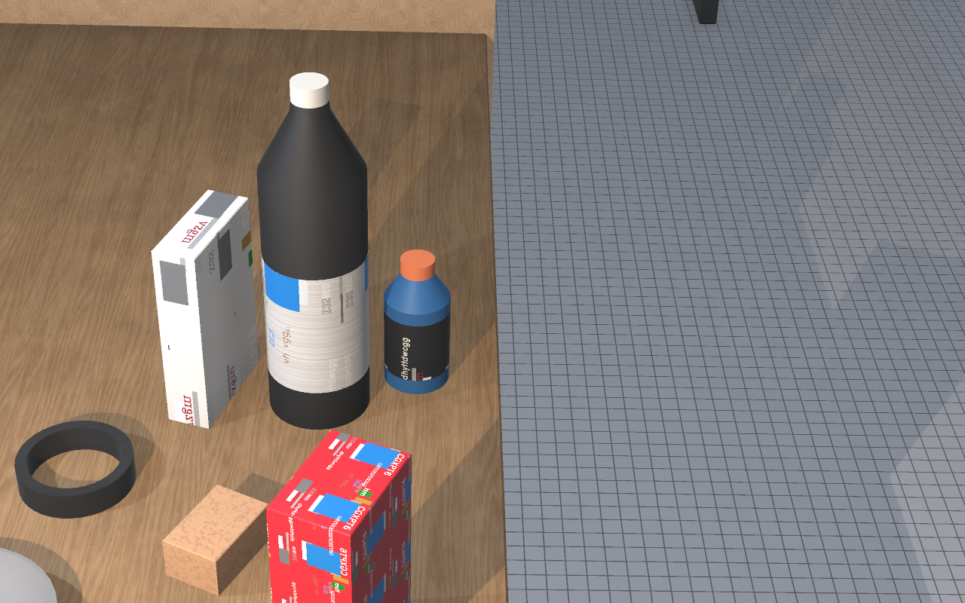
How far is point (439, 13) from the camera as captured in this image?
2.01 m

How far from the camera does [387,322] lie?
1.39 m

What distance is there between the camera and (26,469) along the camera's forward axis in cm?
128.0

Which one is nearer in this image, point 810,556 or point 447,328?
point 447,328

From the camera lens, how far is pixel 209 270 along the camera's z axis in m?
1.30

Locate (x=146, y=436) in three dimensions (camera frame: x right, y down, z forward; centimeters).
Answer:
(-28.6, 11.5, 135.6)

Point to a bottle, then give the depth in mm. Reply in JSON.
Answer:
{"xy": [417, 326], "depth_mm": 1373}

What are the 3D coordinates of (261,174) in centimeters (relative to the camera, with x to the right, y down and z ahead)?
(-17.4, -10.0, 125.6)

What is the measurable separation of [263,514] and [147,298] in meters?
0.37

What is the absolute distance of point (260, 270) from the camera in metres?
1.57

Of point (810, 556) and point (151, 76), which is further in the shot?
point (810, 556)

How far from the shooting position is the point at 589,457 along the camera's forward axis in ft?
7.58

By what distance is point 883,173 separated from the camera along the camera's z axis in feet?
9.90

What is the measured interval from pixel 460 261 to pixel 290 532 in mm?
595

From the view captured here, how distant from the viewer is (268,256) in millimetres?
1290

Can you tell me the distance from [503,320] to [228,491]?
136.3 cm

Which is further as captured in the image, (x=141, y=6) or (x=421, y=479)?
(x=141, y=6)

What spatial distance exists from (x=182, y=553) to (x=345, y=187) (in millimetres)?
307
